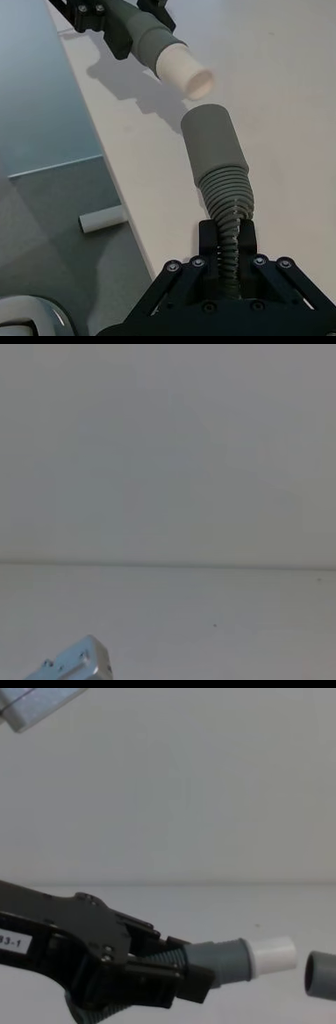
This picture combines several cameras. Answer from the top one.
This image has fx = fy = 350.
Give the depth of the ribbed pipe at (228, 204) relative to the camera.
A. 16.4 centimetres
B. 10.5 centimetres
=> A. 16.4 centimetres
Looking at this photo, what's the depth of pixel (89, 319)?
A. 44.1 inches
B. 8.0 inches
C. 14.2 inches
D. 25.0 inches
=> A. 44.1 inches
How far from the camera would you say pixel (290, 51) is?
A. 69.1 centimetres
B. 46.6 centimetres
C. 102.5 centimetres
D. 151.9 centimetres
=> B. 46.6 centimetres
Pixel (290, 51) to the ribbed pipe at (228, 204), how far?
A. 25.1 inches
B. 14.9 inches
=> B. 14.9 inches
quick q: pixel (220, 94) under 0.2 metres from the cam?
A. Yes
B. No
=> B. No
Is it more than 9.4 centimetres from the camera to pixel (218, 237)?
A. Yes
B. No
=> A. Yes
